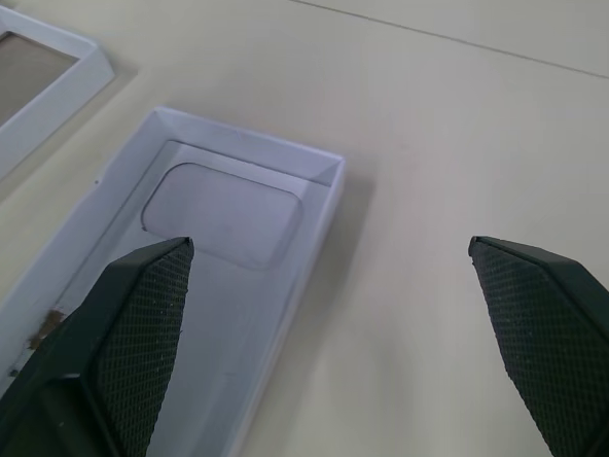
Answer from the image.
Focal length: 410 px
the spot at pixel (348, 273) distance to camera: 7.0 in
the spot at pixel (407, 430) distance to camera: 5.7 in
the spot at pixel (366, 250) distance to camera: 7.2 in
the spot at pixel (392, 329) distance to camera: 6.5 in
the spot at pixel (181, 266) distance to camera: 3.7 in
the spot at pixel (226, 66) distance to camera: 9.8 in
